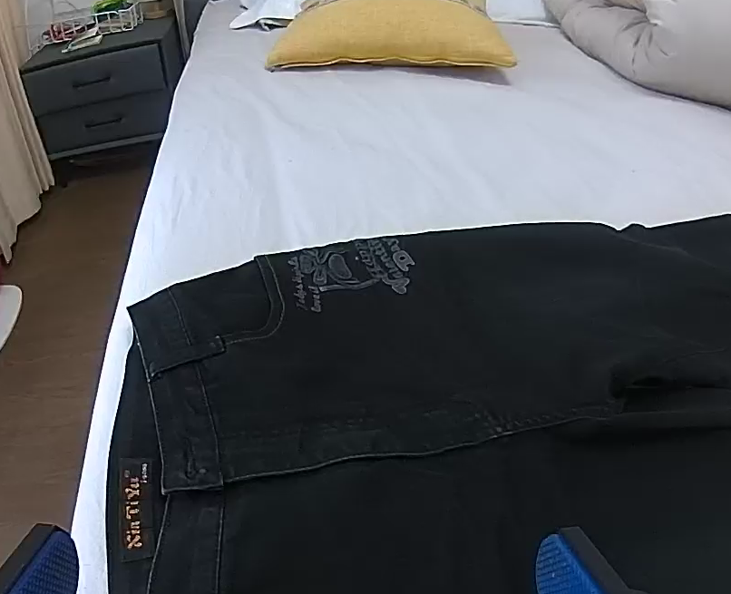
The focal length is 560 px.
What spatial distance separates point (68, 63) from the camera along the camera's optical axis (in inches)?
57.92

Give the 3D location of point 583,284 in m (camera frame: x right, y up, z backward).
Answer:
(0.173, 0.014, -0.420)

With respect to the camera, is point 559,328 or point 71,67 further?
point 71,67

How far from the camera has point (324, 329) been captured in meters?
0.376

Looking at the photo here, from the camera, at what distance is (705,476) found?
0.287 metres

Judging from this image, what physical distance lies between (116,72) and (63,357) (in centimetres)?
90.8

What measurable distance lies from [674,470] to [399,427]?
17.5 cm

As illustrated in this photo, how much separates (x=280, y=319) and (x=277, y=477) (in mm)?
127

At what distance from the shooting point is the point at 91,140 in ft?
5.379

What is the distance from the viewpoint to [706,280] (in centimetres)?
42.8

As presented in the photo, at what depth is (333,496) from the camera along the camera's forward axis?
27.9cm

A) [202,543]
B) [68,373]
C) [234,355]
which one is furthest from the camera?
[68,373]

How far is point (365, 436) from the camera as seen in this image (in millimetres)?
309

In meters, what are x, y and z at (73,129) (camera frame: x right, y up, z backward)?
(-0.938, 0.589, -1.599)

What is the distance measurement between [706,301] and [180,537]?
43.2 cm

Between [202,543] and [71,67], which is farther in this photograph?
[71,67]

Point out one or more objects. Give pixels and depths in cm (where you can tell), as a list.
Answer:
- yellow pillow [391, 35]: 90.8 cm
- rolled white duvet [696, 14]
- white bed sheet [414, 169]
- nightstand [102, 90]: 153.7 cm

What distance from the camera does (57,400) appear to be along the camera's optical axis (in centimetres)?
111.8
